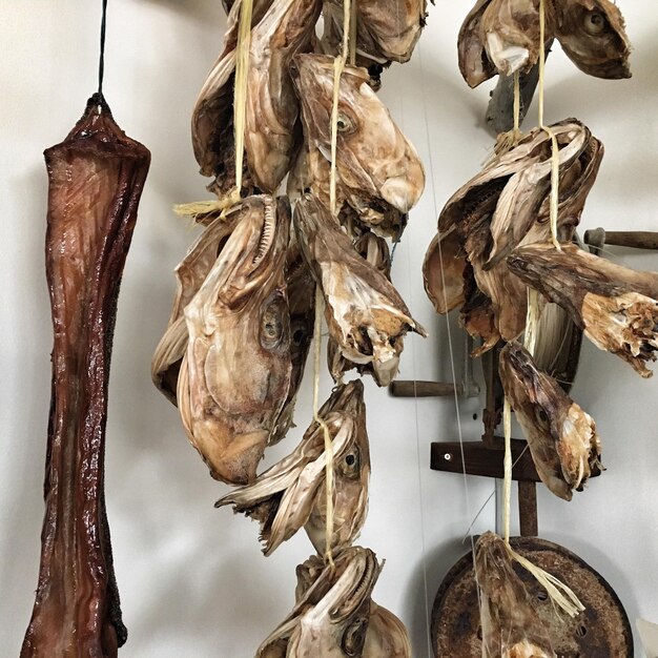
1. What is the longest measurement of the hanging dried fish at (240, 345)? (Unit: centimeters) Round it.
I'd put the hanging dried fish at (240, 345) at 26 cm.
2. What is the length of the round rusty plate at its widest or tallest, whichever is longer? (Unit: centimeters) Round it.
Best guess, 23 cm.
3. what is distance of the round rusty plate to the camera
(Unit: centimeters) Round it.
Its depth is about 130 cm.
4. Need depth of the dark brown dried fish fillet at (80, 381) from the camera. (Unit: centimeters) Round it.
Depth: 105 cm.
